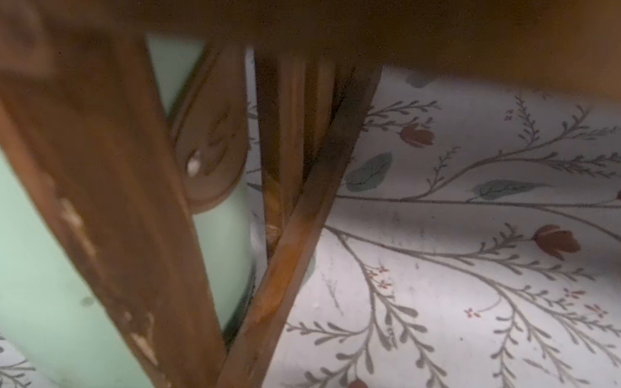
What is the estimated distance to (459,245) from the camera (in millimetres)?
187

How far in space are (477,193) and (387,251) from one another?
0.052 m

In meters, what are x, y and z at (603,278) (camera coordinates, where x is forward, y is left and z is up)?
(0.182, -0.103, -0.031)

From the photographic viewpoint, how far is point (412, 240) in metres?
0.187

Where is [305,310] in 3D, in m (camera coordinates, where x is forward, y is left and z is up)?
(0.161, 0.003, -0.043)

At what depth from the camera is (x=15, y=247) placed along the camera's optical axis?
0.073 m

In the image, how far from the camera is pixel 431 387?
14.7 centimetres

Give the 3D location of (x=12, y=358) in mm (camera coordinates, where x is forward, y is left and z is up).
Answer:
(133, 117, -60)

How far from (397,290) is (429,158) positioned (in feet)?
0.244

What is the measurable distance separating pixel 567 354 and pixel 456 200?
0.068 m

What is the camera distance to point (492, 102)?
251mm

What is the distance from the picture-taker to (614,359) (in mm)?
160

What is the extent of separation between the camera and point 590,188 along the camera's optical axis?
21.3 cm

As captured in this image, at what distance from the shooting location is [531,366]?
156mm

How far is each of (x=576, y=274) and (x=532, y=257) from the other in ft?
0.046

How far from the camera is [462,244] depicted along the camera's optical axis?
18.8cm
